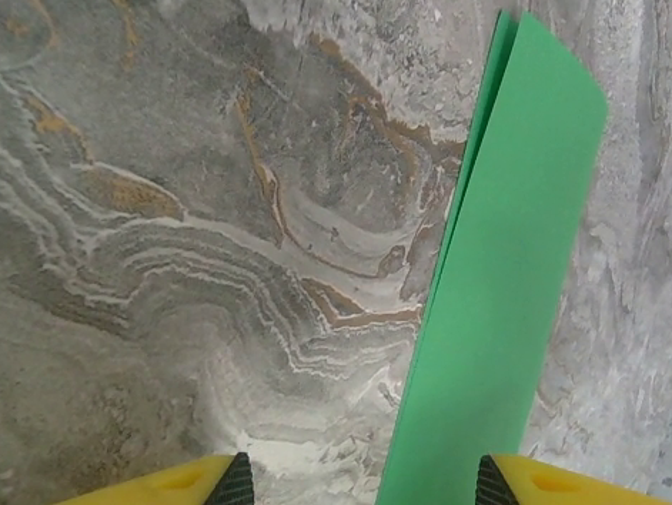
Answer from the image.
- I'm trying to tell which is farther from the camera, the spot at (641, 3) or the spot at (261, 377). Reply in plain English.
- The spot at (641, 3) lies farther out.
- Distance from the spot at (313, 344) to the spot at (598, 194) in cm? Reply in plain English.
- Approximately 16.5 cm.
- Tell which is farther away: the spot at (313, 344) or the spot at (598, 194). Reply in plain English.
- The spot at (598, 194), by depth.
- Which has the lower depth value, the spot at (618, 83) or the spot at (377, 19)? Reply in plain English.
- The nearer one is the spot at (377, 19).
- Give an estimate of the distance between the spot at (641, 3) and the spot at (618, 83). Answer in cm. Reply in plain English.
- Around 3.2 cm, point to point.
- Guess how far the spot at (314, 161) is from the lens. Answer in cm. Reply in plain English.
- The depth is 10.2 cm.
